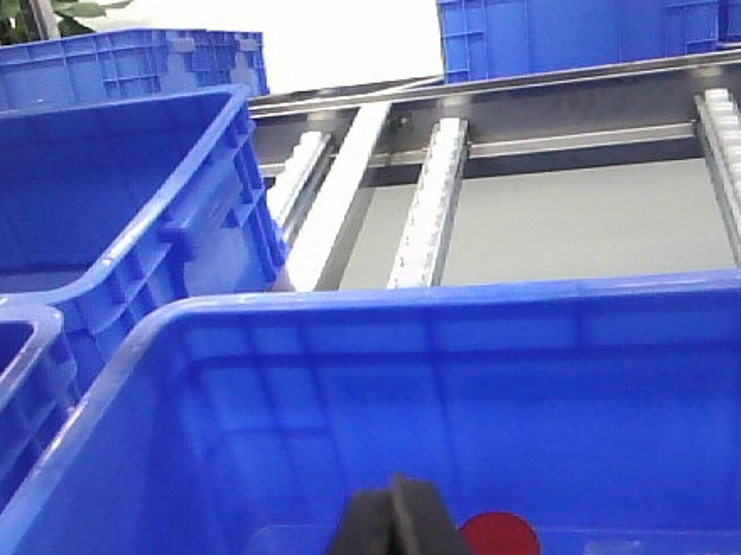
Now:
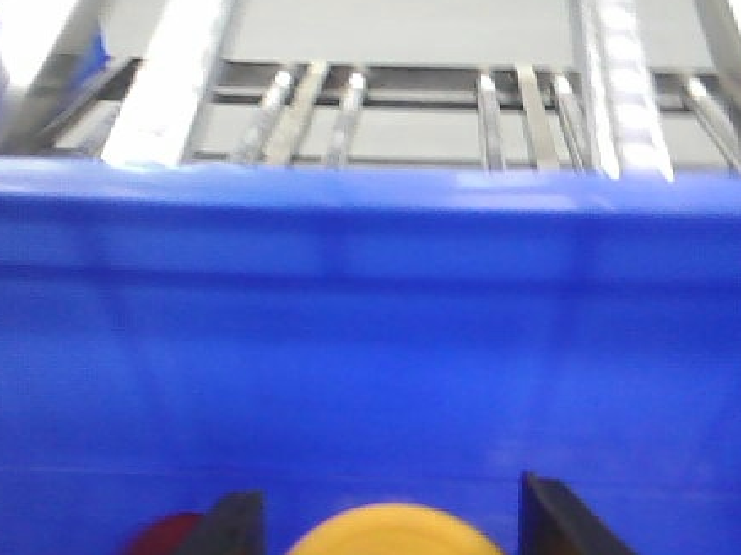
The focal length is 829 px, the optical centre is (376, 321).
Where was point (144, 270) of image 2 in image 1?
[460, 351]
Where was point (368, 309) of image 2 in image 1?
[603, 371]
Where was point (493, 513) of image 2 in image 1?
[707, 548]
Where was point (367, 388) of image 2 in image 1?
[602, 438]
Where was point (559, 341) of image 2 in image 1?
[740, 389]
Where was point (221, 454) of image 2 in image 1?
[494, 506]
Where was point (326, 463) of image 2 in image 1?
[571, 512]
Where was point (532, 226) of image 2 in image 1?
[710, 301]
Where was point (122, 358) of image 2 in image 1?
[436, 422]
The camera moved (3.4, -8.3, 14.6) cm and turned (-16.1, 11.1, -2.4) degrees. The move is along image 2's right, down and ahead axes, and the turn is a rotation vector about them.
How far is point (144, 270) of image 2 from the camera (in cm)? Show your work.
In image 1: (460, 351)
Lens distortion: small
With the camera's turn undone = (460, 351) rotated by (16.1, -11.1, 2.4) degrees = (302, 113)
Disparity in x = 302 - 144 = 158 px
Pixels from centre = 302 - 376 = -74 px
Depth = (focal length * move right - pixels from centre * move ahead) / disparity = (829 * 3.4 - (-74) * 14.6) / 158 = (2818.6 - (-1080.4)) / 158 = 3899 / 158 = 24.7 cm
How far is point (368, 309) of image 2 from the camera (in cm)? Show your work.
In image 1: (603, 371)
Lens distortion: small
With the camera's turn undone = (603, 371) rotated by (16.1, -11.1, 2.4) degrees = (442, 143)
Disparity in y = 143 - 309 = -166 px
Pixels from centre = 143 - 321 = -178 px
Depth = (focal length * move down - pixels from centre * move ahead) / disparity = (829 * (-8.3) - (-178) * 14.6) / (-166) = (-6880.7 - (-2598.8)) / (-166) = -4281.9 / (-166) = 25.8 cm
